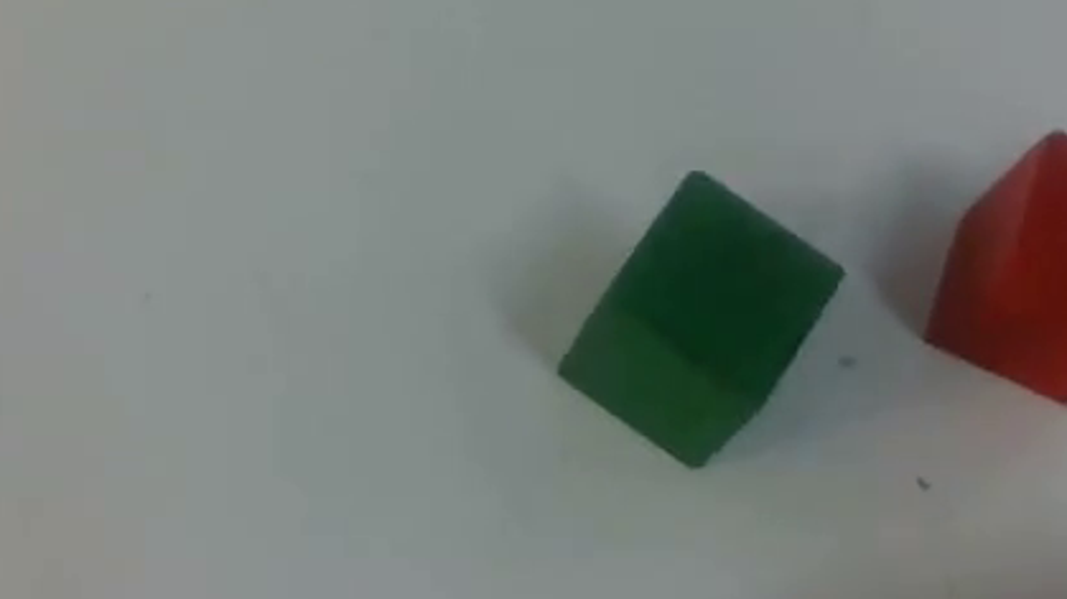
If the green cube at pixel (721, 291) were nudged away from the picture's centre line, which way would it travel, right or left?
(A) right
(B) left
(A) right

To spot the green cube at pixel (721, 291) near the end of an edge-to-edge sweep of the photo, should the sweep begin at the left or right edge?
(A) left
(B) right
(A) left

